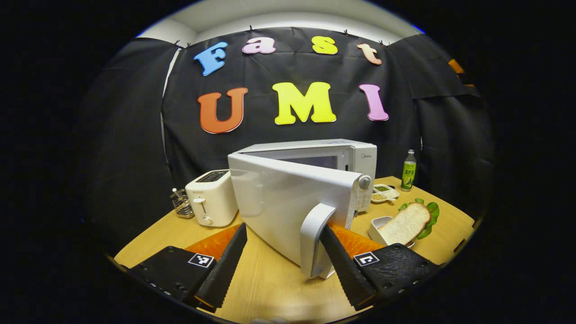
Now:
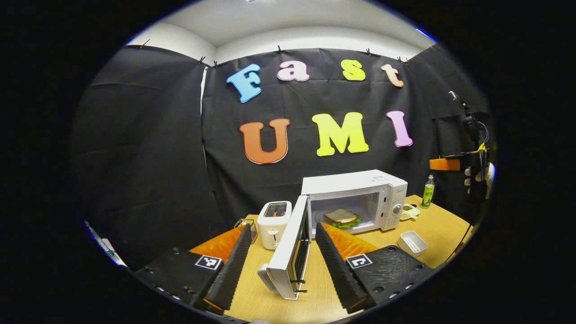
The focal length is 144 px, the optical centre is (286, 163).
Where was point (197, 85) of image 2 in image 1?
[166, 64]
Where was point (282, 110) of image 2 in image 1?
[242, 80]
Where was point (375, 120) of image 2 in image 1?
[345, 91]
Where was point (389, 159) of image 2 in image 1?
[361, 133]
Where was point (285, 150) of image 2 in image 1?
[240, 119]
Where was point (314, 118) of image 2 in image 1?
[275, 86]
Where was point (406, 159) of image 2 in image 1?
[381, 136]
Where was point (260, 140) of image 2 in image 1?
[216, 109]
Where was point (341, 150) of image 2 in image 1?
[303, 119]
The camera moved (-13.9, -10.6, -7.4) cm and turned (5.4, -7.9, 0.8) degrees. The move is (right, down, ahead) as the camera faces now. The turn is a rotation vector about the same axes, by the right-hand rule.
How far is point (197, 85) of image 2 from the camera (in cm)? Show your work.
In image 1: (166, 64)
Lens distortion: too large to triangulate
Depth by eye ~ 69.9 cm
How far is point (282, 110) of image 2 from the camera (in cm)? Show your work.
In image 1: (242, 80)
Lens distortion: too large to triangulate
Depth by eye ~ 81.4 cm
